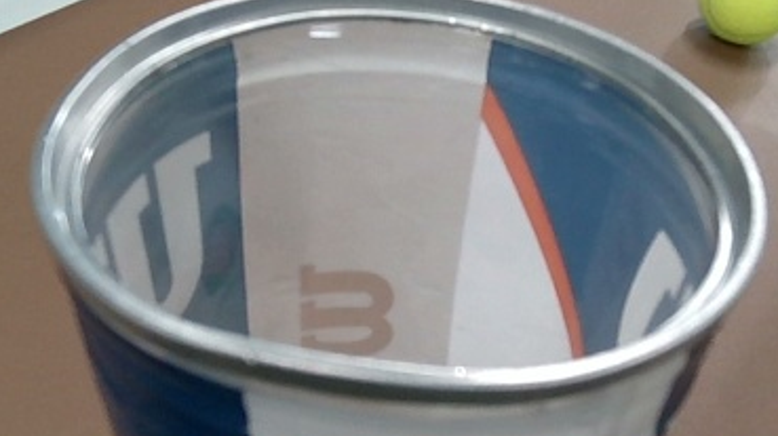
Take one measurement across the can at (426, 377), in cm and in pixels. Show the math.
Physical size ≈ 6.5 cm
Opposite edges: (95, 377), (694, 377)
Size in the image = 694 − 95 = 599 px
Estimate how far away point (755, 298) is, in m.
0.383
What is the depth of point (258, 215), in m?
0.138
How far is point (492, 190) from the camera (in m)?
0.142
